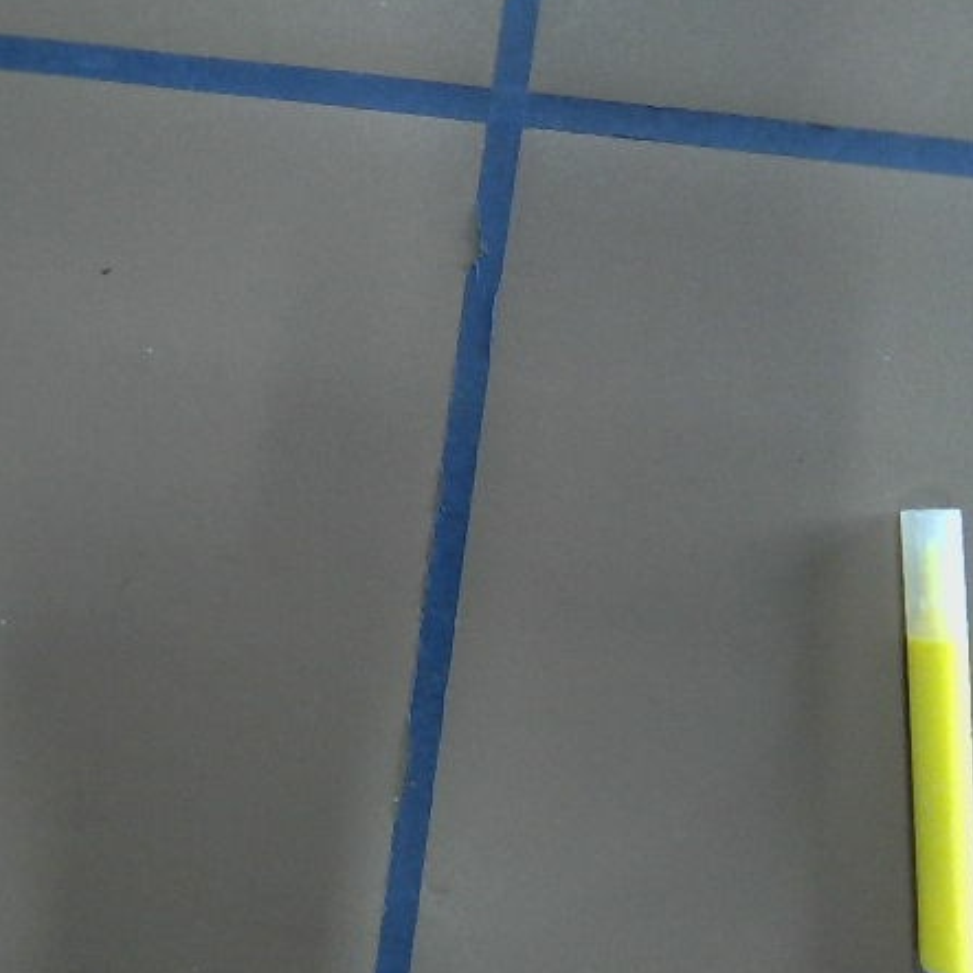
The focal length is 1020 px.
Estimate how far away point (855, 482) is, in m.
0.289
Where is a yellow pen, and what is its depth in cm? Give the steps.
Location: (934, 558)
Opposite edges: (912, 753), (971, 750)
Size in the image = √((971 − 912)² + (753 − 750)²) = 59 px
Physical size ≈ 1.6 cm
Depth = focal length × physical size ÷ size in the image = 1020 × 1.6 ÷ 59 = 27.7 cm
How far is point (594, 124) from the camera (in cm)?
29.2
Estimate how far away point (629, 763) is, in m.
0.292
